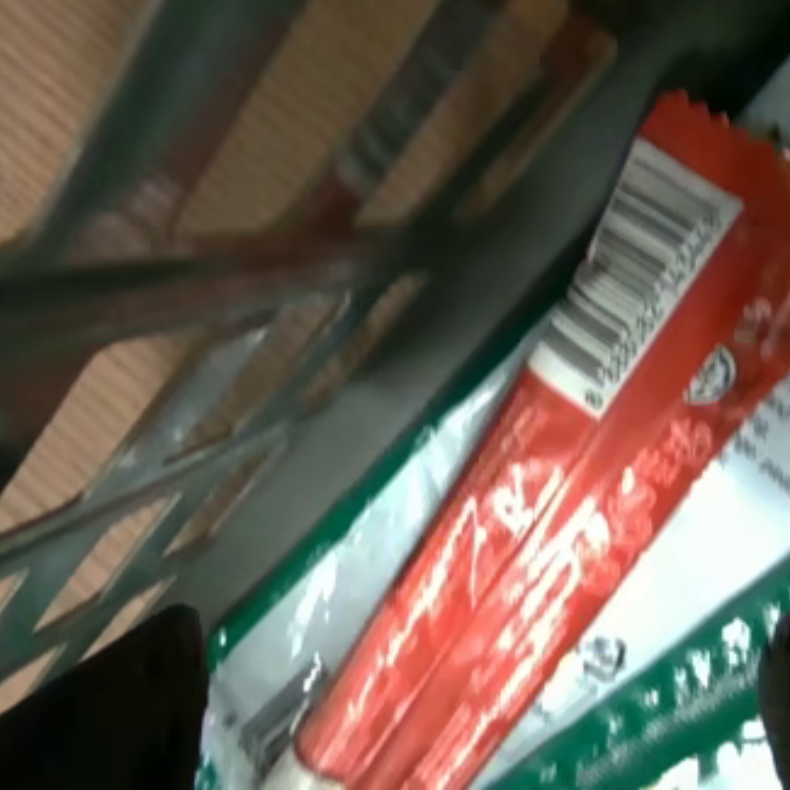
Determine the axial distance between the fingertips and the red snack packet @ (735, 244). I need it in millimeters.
21 mm
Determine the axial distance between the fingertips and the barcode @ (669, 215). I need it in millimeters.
24 mm
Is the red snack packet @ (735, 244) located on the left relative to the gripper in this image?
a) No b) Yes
a)
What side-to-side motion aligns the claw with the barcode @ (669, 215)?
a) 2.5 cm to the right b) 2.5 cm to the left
a)
